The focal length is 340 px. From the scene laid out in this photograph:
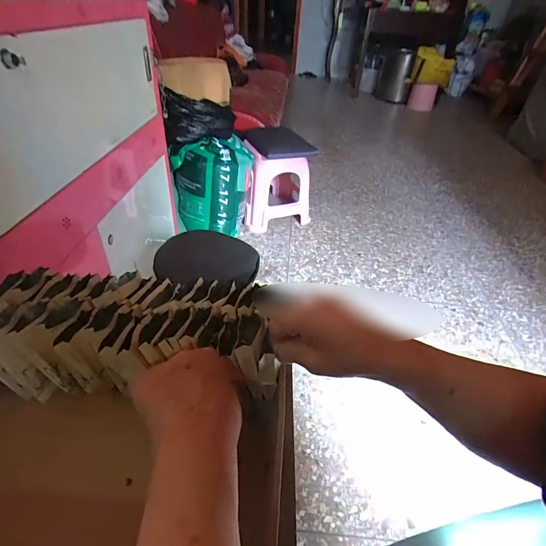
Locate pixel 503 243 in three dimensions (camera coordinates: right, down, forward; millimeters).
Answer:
(1213, -156, 1795)

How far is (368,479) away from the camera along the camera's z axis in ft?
2.800

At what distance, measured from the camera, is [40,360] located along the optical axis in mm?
359

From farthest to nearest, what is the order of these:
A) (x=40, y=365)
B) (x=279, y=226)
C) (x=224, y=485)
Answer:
(x=279, y=226) > (x=40, y=365) > (x=224, y=485)

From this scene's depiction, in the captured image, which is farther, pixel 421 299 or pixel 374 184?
pixel 374 184

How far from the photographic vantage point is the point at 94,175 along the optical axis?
1465 mm

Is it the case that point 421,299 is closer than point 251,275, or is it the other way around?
point 251,275

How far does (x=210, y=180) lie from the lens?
1379 millimetres

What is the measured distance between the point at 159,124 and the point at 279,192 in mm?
900

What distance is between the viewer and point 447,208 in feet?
6.766

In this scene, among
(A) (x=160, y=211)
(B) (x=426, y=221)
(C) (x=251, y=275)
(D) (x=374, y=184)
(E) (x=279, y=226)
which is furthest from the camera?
(D) (x=374, y=184)

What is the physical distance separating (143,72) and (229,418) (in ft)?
3.515

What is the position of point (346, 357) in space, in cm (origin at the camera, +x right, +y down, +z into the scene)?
(6.4, 7.4, 29.8)

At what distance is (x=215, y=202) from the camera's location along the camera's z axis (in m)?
1.460

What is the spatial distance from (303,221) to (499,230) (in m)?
1.079

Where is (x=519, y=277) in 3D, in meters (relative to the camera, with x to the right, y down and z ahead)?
(1.127, 0.022, 1.564)

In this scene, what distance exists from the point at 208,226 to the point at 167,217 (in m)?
0.202

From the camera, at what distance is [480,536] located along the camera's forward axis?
1.317ft

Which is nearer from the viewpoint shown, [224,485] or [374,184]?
[224,485]

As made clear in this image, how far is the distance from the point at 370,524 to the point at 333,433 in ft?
0.690

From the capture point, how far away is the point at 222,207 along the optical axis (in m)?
1.490

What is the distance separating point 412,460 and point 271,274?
86.3cm

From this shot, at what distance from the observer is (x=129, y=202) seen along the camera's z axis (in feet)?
4.887
